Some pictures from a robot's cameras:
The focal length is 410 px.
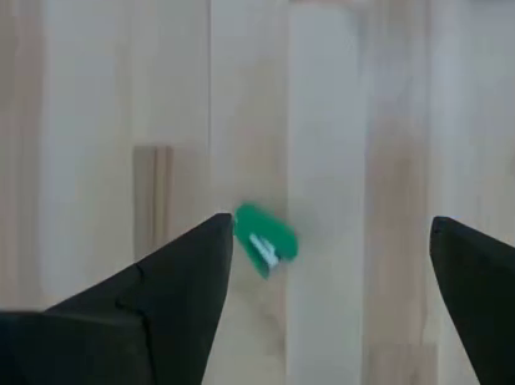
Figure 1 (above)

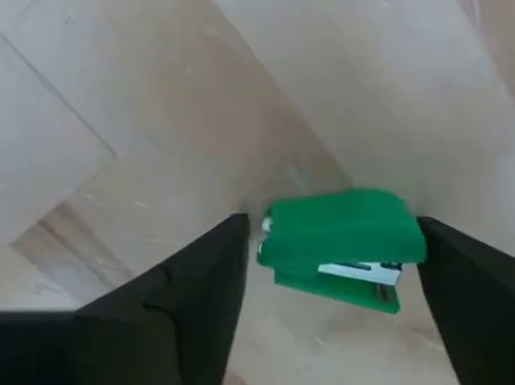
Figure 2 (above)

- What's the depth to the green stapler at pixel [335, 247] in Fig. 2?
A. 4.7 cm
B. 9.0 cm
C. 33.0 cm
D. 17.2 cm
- B.
